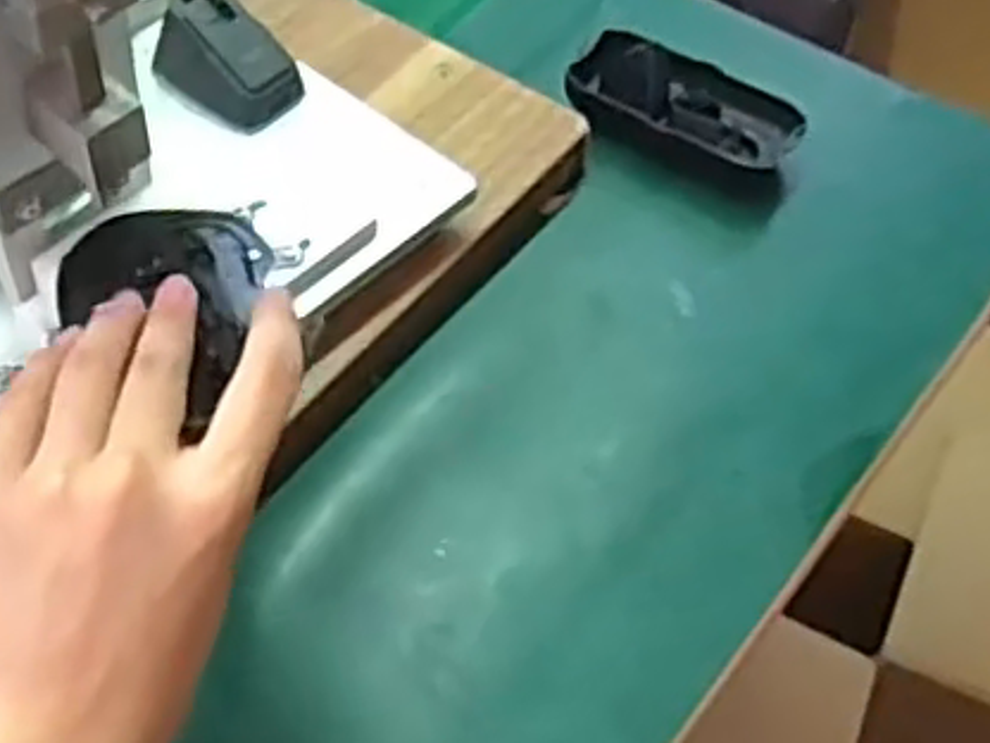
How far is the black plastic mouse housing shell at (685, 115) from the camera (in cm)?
65.6
